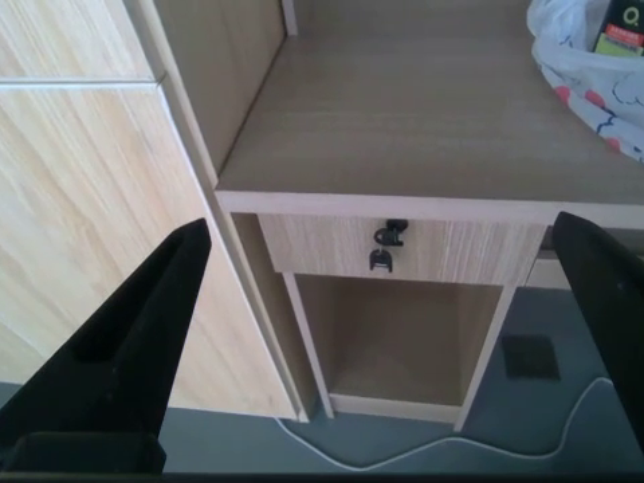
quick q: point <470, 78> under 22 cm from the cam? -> No
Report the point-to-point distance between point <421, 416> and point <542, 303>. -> 43.6 cm
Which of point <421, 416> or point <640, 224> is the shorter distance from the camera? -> Point <640, 224>
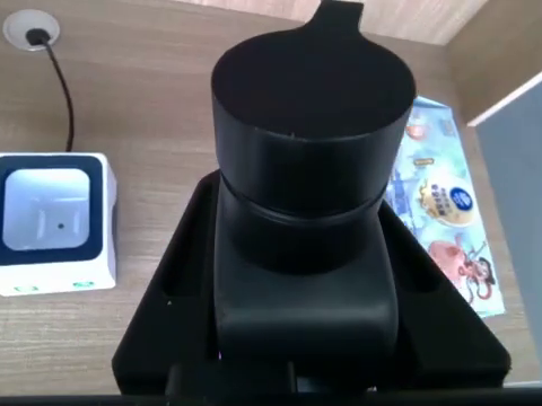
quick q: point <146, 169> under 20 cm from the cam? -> No
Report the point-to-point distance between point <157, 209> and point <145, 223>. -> 2.0 cm
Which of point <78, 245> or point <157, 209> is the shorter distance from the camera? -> Point <78, 245>
